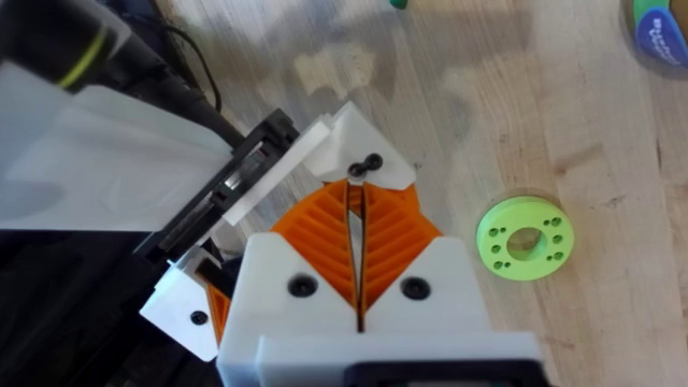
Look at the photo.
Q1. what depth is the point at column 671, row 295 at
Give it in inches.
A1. 16.2 inches

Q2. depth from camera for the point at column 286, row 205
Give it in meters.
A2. 0.413 meters

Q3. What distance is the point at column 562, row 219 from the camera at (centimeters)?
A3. 37.0 centimeters

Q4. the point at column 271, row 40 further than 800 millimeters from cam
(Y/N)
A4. N

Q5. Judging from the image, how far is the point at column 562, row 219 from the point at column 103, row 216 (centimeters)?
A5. 36.8 centimeters

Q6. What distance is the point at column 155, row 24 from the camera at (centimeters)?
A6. 35.3 centimeters

